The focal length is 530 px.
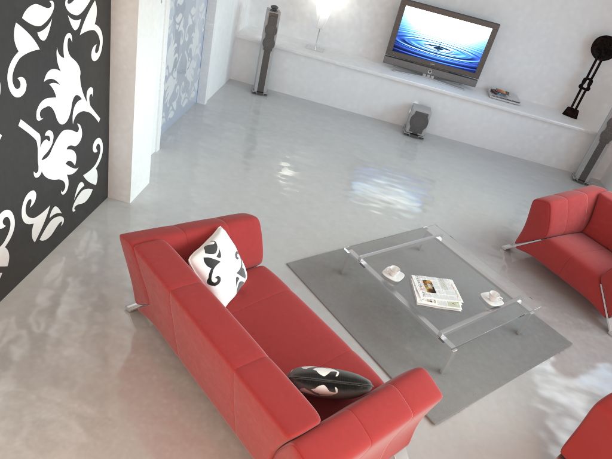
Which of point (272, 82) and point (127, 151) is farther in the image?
point (272, 82)

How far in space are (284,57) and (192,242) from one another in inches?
192

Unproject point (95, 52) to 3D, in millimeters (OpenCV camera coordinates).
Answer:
(-1461, -1225, 3676)

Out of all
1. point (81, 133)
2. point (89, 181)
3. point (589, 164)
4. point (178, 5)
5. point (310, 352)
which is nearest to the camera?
point (310, 352)

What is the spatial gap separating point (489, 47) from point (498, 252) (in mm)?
3402

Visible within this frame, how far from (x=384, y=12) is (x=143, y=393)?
6274mm

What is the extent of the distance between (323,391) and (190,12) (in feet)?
14.9

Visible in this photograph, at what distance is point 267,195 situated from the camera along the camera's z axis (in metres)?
5.17

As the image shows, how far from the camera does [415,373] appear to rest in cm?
268

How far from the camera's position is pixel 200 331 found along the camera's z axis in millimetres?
2553

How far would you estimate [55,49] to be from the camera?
320 centimetres

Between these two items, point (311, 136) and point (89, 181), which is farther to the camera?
point (311, 136)

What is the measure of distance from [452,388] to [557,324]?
1.45 m

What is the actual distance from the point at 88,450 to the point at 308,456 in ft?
4.17

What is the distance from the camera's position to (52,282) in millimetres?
3597

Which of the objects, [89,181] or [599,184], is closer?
[89,181]

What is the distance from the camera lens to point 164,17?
4.69 m

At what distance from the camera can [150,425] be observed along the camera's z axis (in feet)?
9.46

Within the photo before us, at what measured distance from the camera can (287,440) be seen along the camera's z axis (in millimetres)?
2189

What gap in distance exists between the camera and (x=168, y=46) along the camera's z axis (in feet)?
17.2

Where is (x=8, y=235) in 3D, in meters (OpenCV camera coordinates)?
(-1.82, 0.04, 3.25)

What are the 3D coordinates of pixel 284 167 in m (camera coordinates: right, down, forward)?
(-0.24, -0.68, 5.75)

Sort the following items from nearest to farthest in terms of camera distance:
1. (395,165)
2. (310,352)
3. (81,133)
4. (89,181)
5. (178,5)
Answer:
(310,352) < (81,133) < (89,181) < (178,5) < (395,165)
